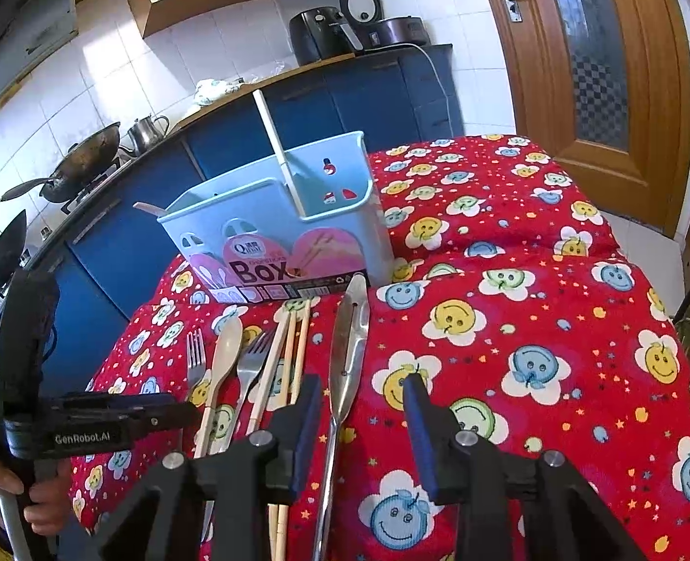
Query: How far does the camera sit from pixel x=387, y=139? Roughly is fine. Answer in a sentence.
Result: I'd estimate 103 cm.
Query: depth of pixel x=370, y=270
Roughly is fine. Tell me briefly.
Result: Looks like 23 cm.
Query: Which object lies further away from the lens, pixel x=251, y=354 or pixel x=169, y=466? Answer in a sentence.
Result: That would be pixel x=251, y=354.
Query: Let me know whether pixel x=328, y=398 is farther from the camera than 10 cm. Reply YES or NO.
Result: YES
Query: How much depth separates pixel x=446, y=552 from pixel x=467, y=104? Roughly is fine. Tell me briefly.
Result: Approximately 115 cm.
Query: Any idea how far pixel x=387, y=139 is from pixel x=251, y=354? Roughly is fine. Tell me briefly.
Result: roughly 103 cm
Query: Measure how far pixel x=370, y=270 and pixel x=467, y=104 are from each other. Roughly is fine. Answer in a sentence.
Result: It's about 145 cm.
